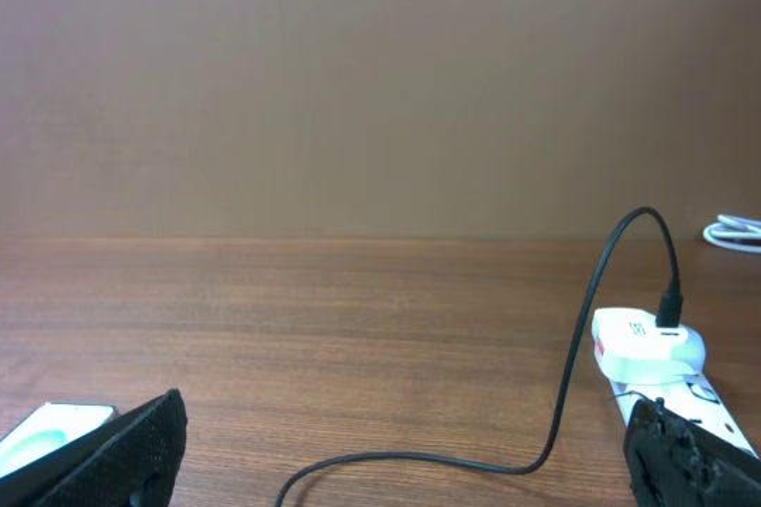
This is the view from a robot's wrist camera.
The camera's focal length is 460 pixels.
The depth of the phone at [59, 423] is 35.1 cm.
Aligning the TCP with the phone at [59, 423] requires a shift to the left.
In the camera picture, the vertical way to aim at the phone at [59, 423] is down.
